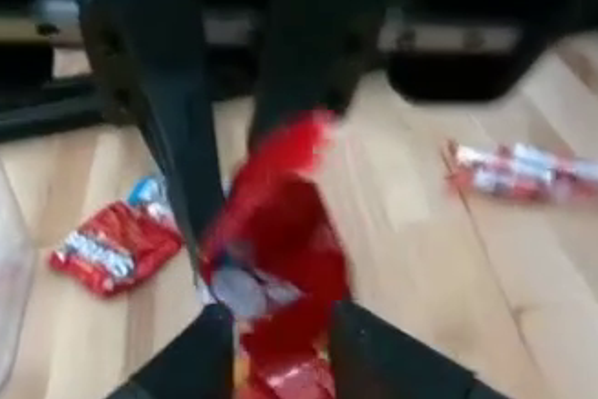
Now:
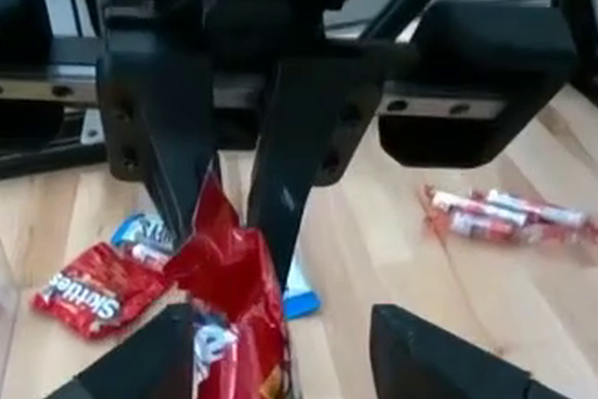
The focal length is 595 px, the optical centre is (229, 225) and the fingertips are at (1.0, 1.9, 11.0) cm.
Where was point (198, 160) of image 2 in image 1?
[190, 100]
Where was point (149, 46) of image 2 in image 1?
out of view
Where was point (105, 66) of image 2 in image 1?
out of view
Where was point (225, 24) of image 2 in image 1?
out of view
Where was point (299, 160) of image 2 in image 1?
[296, 98]
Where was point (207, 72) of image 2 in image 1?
[196, 1]
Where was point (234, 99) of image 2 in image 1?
[230, 35]
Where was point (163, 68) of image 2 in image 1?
out of view
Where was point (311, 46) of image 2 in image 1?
out of view
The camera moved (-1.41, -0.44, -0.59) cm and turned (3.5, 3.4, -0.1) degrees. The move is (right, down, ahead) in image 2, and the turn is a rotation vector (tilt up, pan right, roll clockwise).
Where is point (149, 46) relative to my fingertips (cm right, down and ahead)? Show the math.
In image 1: out of view, so can't triangulate
Depth by eye ~ 15.1 cm
Right of the camera = (x - centre x) * depth / focal length = (149 - 229) * 15.1 / 595 = -2.0 cm
Down from the camera = (y - centre y) * depth / focal length = (46 - 225) * 15.1 / 595 = -4.5 cm
From the fingertips = (right, down, depth) - fingertips = (-2.0, -4.5, 15.1) - (1.0, 1.9, 11.0) = (-3.0, -6.4, 4.1) cm
Between the fingers? no
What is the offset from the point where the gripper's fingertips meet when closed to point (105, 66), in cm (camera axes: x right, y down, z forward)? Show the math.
In image 1: out of view, so can't triangulate
Depth by eye ~ 14.8 cm
Right of the camera = (x - centre x) * depth / focal length = (105 - 229) * 14.8 / 595 = -3.1 cm
Down from the camera = (y - centre y) * depth / focal length = (66 - 225) * 14.8 / 595 = -4.0 cm
From the fingertips = (right, down, depth) - fingertips = (-3.1, -4.0, 14.8) - (1.0, 1.9, 11.0) = (-4.1, -5.9, 3.8) cm
Between the fingers? no
